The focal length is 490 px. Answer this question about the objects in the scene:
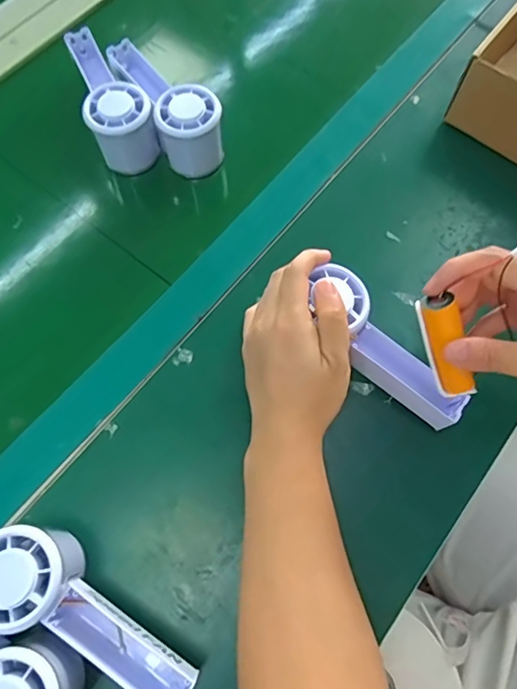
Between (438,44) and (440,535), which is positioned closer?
(440,535)

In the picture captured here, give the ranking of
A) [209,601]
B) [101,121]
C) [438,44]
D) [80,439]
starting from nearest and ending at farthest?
1. [209,601]
2. [80,439]
3. [101,121]
4. [438,44]

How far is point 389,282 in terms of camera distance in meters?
0.42

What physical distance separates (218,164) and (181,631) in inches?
15.53

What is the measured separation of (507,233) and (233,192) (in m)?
0.27

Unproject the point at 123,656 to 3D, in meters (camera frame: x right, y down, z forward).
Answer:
(-0.086, 0.198, 0.311)

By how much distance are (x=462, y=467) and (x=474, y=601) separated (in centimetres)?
25.3

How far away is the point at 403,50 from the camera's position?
1.645 feet

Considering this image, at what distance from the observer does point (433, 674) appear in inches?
16.64

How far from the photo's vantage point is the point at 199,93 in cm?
42.7

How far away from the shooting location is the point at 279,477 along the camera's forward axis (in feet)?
1.01

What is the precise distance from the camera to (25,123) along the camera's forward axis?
49.1 cm

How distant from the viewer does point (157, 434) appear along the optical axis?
0.38 metres

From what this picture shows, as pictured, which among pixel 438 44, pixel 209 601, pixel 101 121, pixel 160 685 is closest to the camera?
pixel 160 685

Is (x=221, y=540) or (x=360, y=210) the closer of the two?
(x=221, y=540)

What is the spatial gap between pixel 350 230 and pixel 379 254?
0.112ft

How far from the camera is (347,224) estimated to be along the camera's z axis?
1.444 ft

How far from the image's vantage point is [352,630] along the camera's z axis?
0.29m

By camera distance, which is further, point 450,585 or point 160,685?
point 450,585

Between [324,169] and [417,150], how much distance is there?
0.326 feet

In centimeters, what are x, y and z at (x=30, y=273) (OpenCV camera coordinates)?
(-20.1, -6.2, 43.1)

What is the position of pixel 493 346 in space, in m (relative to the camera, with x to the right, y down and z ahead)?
(0.143, 0.001, 0.298)

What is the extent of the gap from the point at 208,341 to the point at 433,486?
0.21 metres
